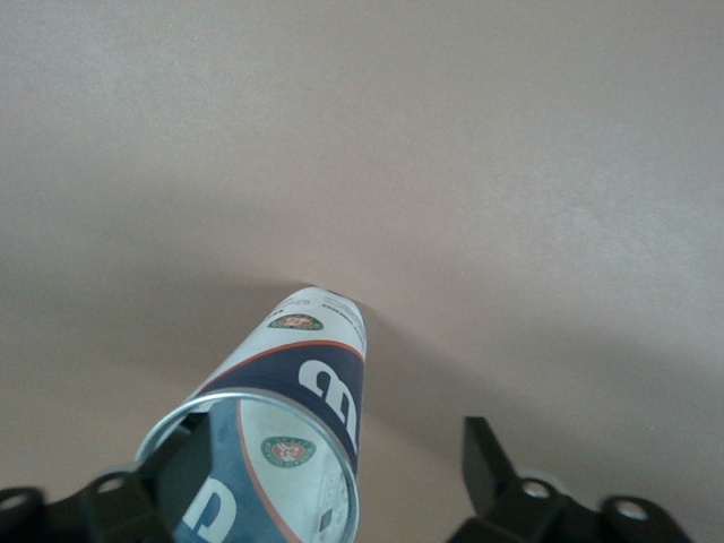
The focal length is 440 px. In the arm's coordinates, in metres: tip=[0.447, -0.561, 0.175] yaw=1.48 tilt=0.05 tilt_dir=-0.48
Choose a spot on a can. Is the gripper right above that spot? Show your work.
Can: at (283, 401)
Going straight down, the gripper lands at: (338, 442)
Error right in the picture ≈ -0.015 m
Error up in the picture ≈ 0.025 m
Picture right, in the arm's axes = (cos(yaw), sin(yaw)) = (cos(1.48), sin(1.48)) = (0.091, 0.996)
Picture up, in the arm's axes = (-sin(yaw), cos(yaw)) = (-0.996, 0.091)
Move = error right * picture right + error up * picture up = -0.015 * (0.091, 0.996) + 0.025 * (-0.996, 0.091) = (-0.026, -0.013) m
Goal = tip + move = (0.447, -0.561) + (-0.026, -0.013) = (0.421, -0.574) m
Distance to move = sqrt((-0.026)^2 + (-0.013)^2) = 0.029 m
Lined up (within 0.02 m)? 0.029 >= 0.02, so no
